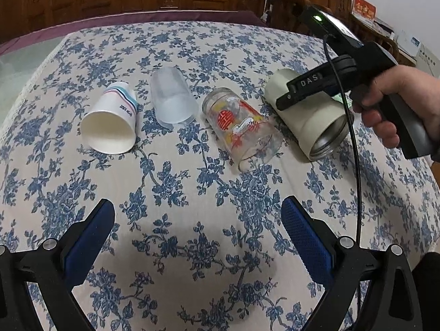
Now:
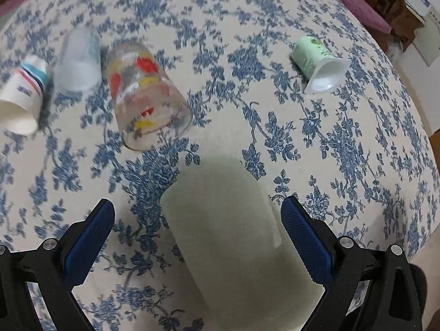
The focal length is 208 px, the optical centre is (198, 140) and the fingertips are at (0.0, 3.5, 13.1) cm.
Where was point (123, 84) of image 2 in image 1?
[239, 118]
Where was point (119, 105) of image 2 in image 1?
[238, 133]
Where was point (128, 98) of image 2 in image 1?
[249, 128]
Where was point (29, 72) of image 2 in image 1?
[124, 95]
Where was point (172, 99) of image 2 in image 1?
[274, 133]
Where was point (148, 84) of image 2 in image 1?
[259, 120]
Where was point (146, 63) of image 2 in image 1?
[248, 106]
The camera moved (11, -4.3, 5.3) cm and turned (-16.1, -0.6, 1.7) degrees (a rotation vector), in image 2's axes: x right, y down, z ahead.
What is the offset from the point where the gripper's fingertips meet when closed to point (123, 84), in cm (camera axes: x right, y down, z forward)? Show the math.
In image 1: (239, 118)
Lens distortion: small
With the camera's turn undone = (239, 118) rotated by (16.1, 0.6, -1.7) degrees = (243, 54)
Disparity in x = 243 − 123 = 120 px
Pixels from centre = 243 − 198 = 45 px
Depth = (focal length × move right − pixels from centre × move ahead) ÷ disparity = (208 × 11 − 45 × 5.3) ÷ 120 = (2288 − 238.5) ÷ 120 = 2049.5 ÷ 120 = 17.1 cm
Right of the camera ≈ -6.6 cm
Down from the camera ≈ -4.9 cm
Offset = (right, down, depth) − fingertips = (-6.6, -4.9, 17.1) − (0.0, 3.5, 13.1) = (-6.6, -8.4, 4.0) cm
Is that point where the fingertips would close? no
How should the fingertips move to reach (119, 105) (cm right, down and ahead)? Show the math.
In image 1: (238, 133)
Lens distortion: small
With the camera's turn undone = (238, 133) rotated by (16.1, 0.6, -1.7) degrees = (241, 71)
Disparity in x = 241 − 119 = 122 px
Pixels from centre = 241 − 198 = 43 px
Depth = (focal length × move right − pixels from centre × move ahead) ÷ disparity = (208 × 11 − 43 × 5.3) ÷ 122 = (2288 − 227.9) ÷ 122 = 2060.1 ÷ 122 = 16.9 cm
Right of the camera ≈ -6.8 cm
Down from the camera ≈ -3.0 cm
Offset = (right, down, depth) − fingertips = (-6.8, -3.0, 16.9) − (0.0, 3.5, 13.1) = (-6.8, -6.5, 3.8) cm
Is that point where the fingertips would close? no
